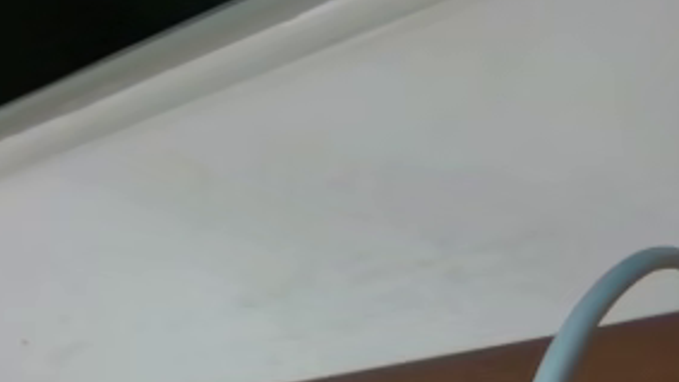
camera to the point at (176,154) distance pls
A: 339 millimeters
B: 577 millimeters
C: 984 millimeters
B
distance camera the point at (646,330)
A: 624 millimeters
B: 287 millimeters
A
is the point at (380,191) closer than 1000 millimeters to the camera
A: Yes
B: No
A
